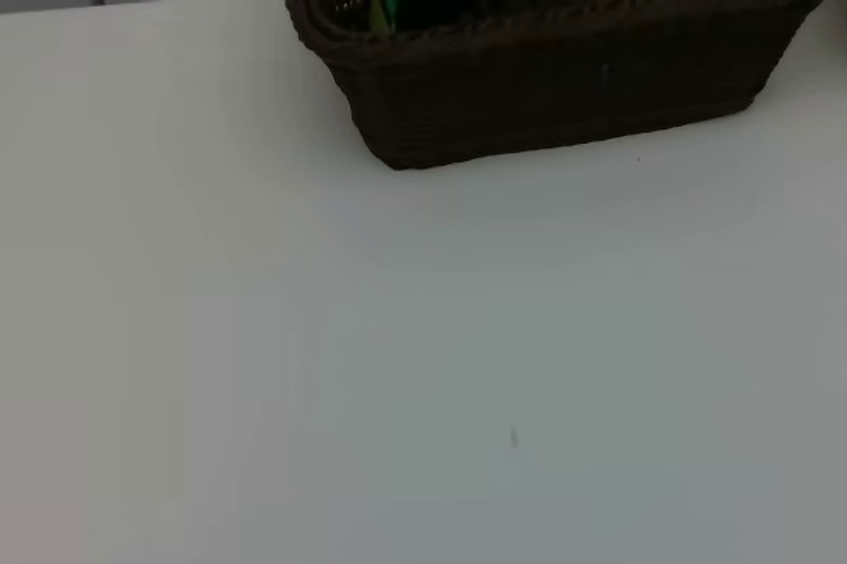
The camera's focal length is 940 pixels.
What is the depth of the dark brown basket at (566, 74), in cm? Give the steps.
Real size ≈ 24.6 cm
Opposite edges: (338, 84), (763, 84)
Size in pixels = 763 - 338 = 425 px
Distance = focal length * real size / size in pixels = 940 * 24.6 / 425 = 54.4 cm
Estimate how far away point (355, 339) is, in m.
0.488
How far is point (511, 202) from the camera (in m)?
0.545
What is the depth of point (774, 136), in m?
0.577
